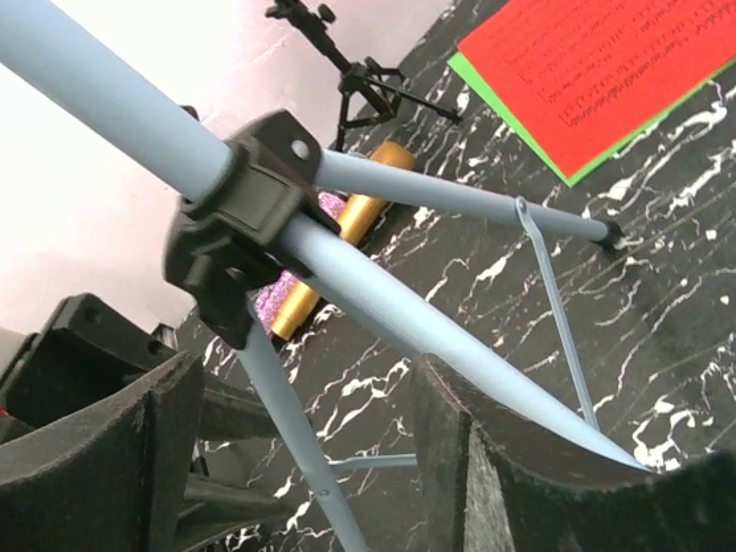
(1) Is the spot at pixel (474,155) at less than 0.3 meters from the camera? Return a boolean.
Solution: false
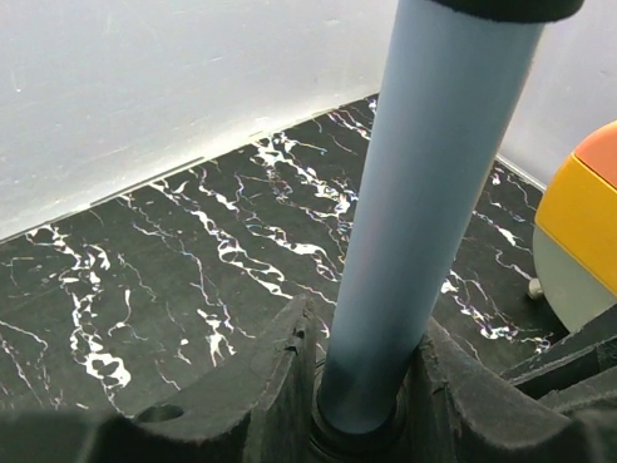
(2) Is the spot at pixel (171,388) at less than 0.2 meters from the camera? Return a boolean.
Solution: false
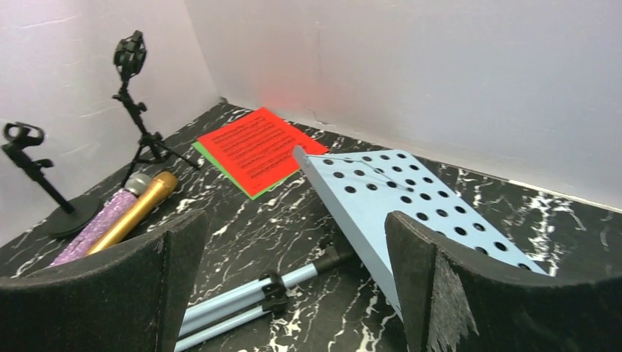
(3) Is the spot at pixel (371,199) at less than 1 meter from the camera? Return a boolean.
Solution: true
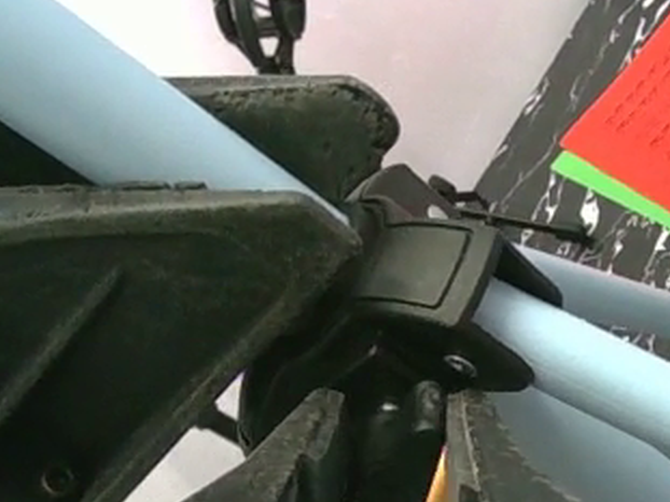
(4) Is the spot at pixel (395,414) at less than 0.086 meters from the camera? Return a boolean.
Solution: false
